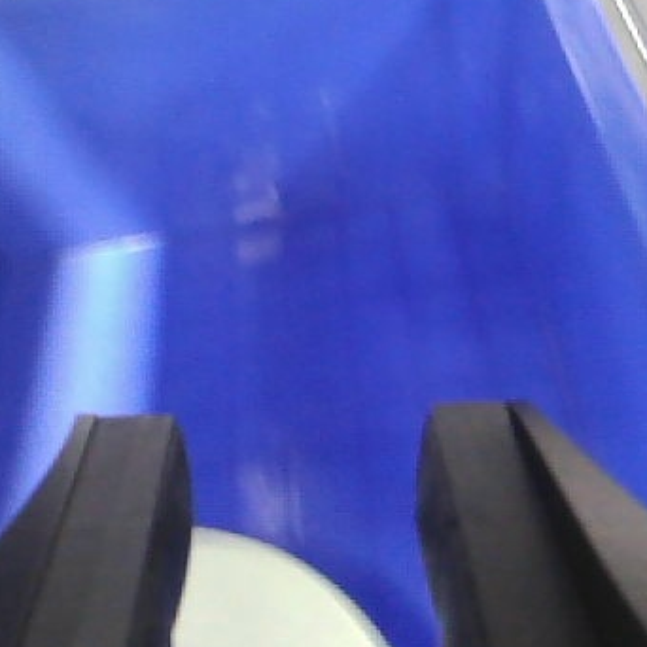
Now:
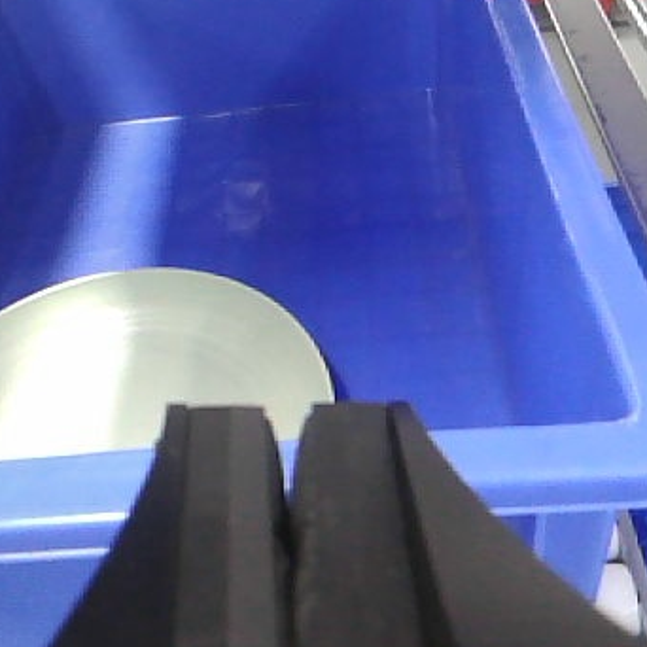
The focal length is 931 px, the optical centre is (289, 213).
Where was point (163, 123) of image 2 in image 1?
[141, 255]
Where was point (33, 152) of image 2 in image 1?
out of view
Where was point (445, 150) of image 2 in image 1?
[529, 296]
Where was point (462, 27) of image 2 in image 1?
[569, 187]
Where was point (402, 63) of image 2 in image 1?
[455, 156]
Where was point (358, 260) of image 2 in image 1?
hidden
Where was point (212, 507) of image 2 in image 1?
on the gripper
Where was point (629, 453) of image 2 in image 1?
out of view
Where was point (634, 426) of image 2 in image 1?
out of view
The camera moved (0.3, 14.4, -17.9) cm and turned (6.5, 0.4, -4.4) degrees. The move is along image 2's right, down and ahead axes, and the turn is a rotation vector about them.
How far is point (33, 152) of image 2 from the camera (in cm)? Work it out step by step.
Match in image 1: out of view, so can't triangulate
Depth by eye ≈ 69.2 cm
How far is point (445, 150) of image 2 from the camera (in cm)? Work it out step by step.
Match in image 1: (529, 296)
Lens distortion: small
Corrected for the turn = (529, 296) rotated by (-6.5, -0.4, 4.4) degrees = (515, 422)
Disparity in y = 422 - 150 = 272 px
Pixels from centre = 422 - 213 = 209 px
Depth = (focal length × move down - pixels from centre × move ahead) / disparity = (931 × 14.4 - 209 × (-17.9)) / 272 = (13406.4 - (-3741.1)) / 272 = 17147.5 / 272 = 63.0 cm
